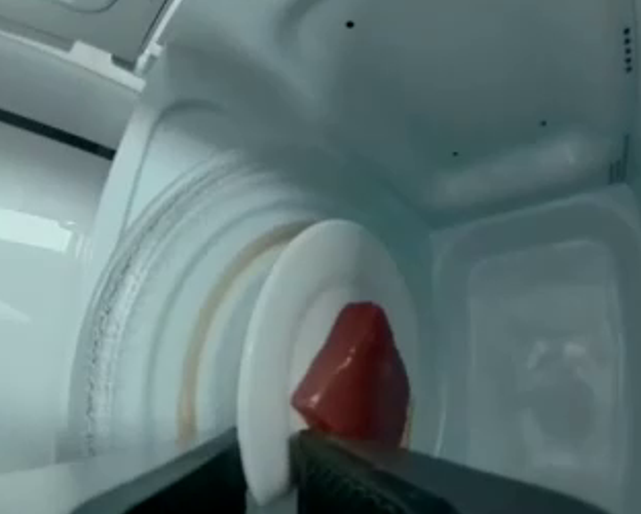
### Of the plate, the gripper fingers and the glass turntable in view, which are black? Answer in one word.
Fingers

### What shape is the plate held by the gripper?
The plate is round.

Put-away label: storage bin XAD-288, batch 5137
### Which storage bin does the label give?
Bin XAD-288

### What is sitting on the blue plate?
The plate is white, not blue, and a shiny red object is on it.

### Determine the distance from the surface at (292, 85) to the white plate located at (284, 334). A rough figure will do.
Close to 0.12 m.

